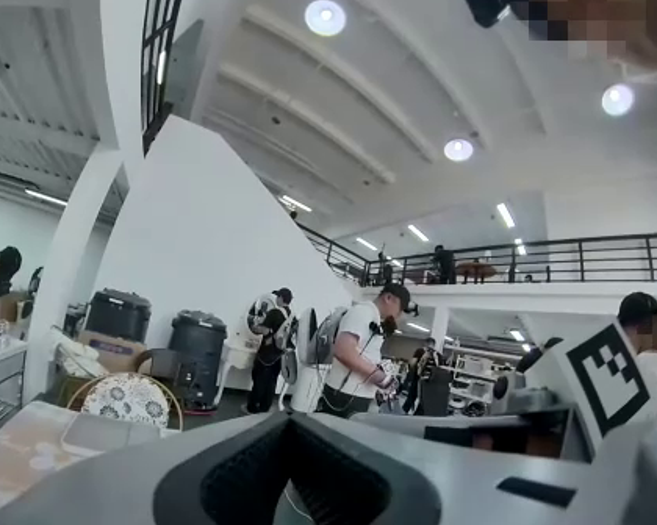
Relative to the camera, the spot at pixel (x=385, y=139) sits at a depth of 5.63 meters.
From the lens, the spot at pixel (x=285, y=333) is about 2.63 meters away.
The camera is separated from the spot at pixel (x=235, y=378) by 2.75 meters.
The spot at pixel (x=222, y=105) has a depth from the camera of 4.89 meters.
